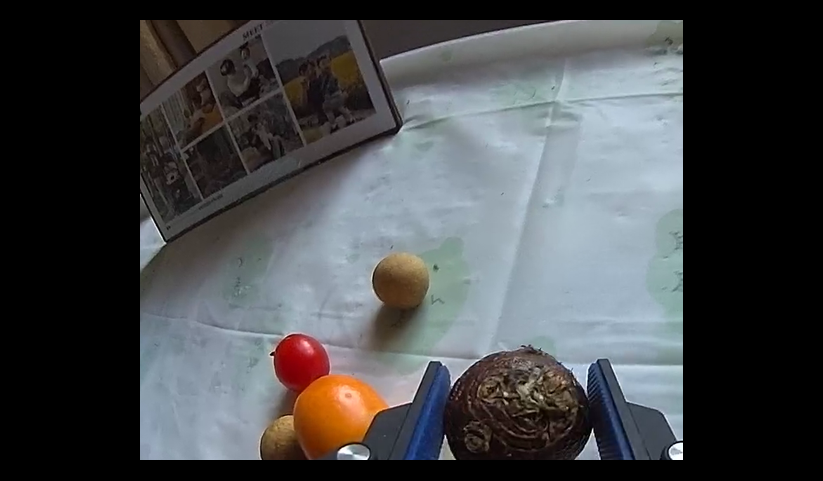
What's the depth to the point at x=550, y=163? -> 22.7 cm
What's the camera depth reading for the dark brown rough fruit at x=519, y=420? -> 9.7 cm
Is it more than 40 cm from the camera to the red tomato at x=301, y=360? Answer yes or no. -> no
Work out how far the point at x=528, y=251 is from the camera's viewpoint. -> 19.0 cm
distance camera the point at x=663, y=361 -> 12.6 cm
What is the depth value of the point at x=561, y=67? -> 30.2 cm
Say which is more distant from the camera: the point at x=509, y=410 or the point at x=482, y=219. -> the point at x=482, y=219
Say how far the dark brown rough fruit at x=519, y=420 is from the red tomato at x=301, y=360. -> 11.4 cm
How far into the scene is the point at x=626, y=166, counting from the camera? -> 20.0 cm
